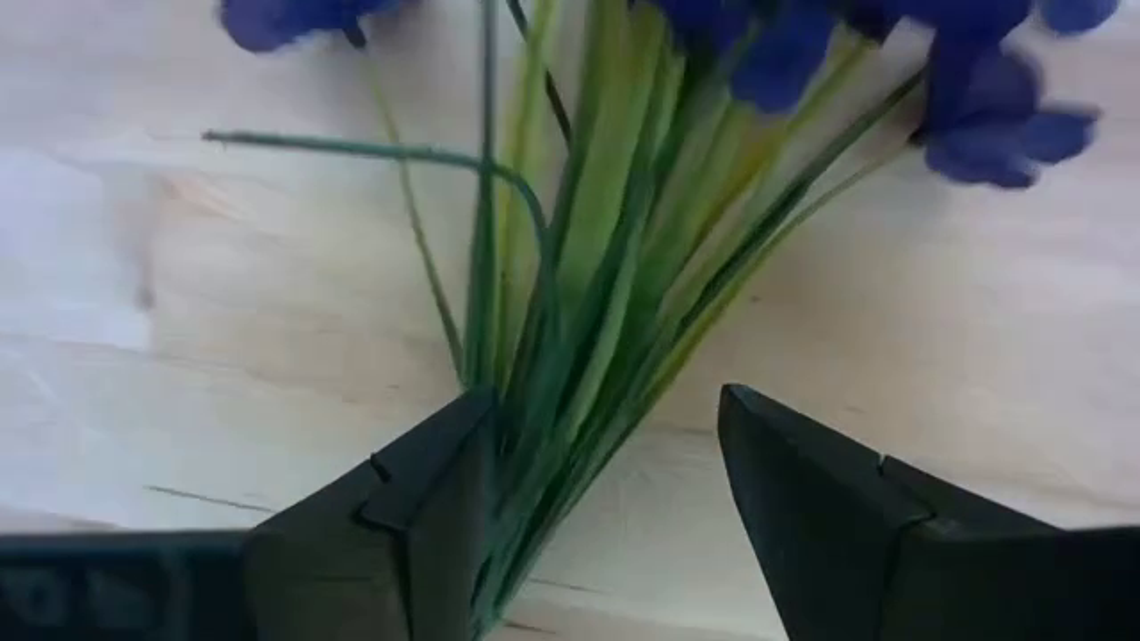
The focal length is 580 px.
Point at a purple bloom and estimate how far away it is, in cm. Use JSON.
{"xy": [991, 134], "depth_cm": 9.1}
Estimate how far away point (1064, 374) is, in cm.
10.9
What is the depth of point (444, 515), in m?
0.073
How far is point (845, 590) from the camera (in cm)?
6.8
